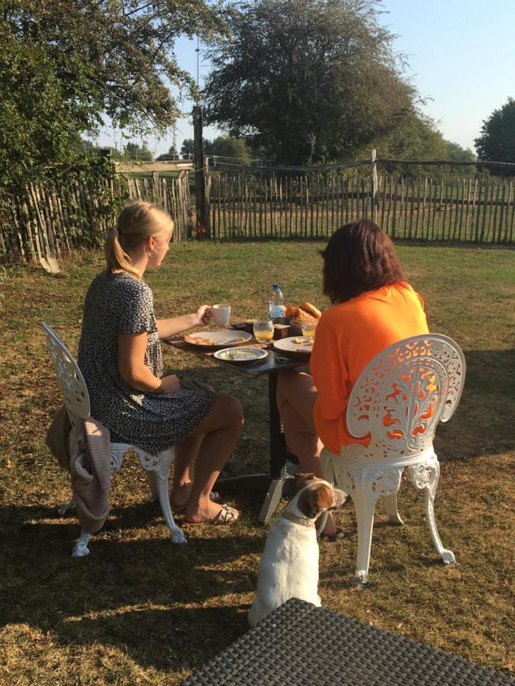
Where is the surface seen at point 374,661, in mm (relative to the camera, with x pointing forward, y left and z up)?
(1392, -261, -715)

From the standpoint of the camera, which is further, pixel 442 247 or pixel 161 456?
pixel 442 247

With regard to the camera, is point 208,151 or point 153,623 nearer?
point 153,623

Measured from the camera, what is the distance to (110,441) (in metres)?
2.91

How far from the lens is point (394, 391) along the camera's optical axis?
2594mm

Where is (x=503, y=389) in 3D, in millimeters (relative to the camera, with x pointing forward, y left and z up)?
(5199, -2055, -386)

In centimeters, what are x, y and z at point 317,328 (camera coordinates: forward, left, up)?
(265, -25, 6)

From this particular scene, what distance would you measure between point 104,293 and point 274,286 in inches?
49.1

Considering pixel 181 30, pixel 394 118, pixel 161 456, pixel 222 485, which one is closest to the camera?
pixel 161 456

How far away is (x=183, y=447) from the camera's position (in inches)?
135

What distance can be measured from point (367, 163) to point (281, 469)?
11.9 m

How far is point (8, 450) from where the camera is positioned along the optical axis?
4129mm

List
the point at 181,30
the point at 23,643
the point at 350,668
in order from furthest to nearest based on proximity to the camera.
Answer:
the point at 181,30, the point at 23,643, the point at 350,668

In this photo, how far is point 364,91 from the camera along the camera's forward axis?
2733 cm

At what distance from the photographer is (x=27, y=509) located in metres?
3.47

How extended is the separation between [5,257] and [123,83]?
9.79 m

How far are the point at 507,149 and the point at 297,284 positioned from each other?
42.2m

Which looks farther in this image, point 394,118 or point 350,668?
point 394,118

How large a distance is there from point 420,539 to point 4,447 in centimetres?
274

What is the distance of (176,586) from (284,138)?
26.8 metres

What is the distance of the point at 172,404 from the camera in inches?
118

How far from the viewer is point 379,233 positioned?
2697mm

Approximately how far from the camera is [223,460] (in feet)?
10.6
